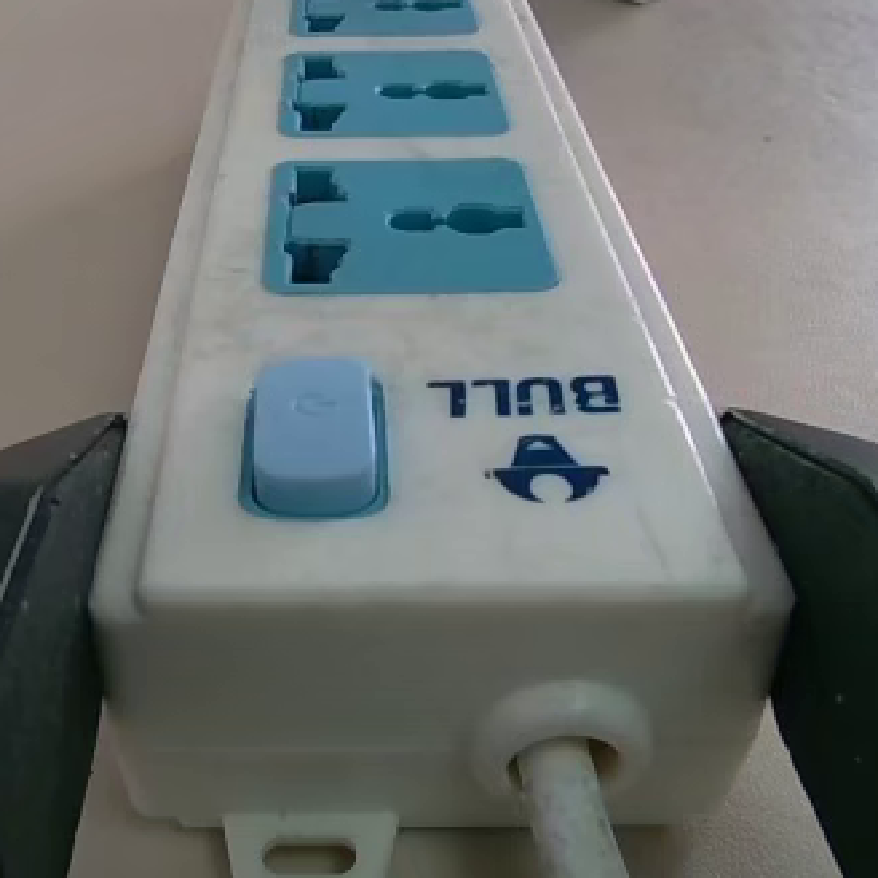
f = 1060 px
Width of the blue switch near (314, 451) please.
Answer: 12 mm.
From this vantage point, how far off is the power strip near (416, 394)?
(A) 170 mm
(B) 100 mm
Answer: (B)
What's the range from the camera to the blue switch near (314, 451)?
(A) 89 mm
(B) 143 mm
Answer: (A)
